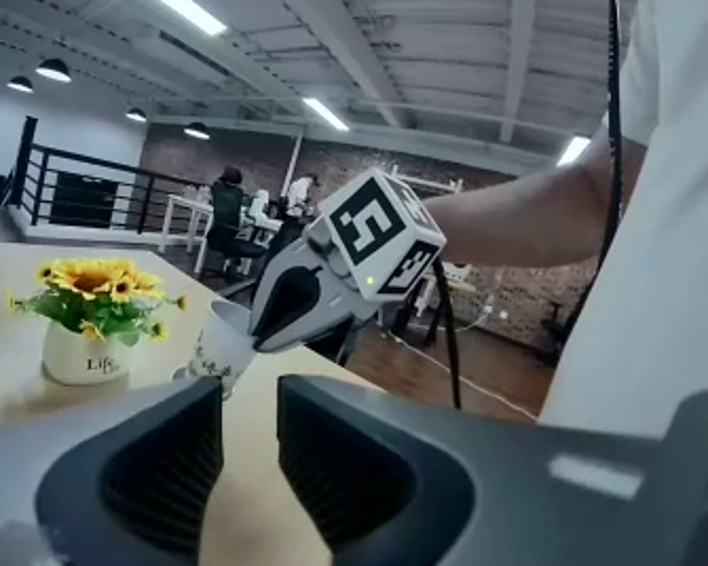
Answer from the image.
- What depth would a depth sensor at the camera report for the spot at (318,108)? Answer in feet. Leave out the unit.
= 11.5
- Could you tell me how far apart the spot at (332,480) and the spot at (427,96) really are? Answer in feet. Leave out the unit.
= 14.0
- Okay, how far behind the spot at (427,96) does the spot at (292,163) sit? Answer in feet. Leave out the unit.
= 2.5
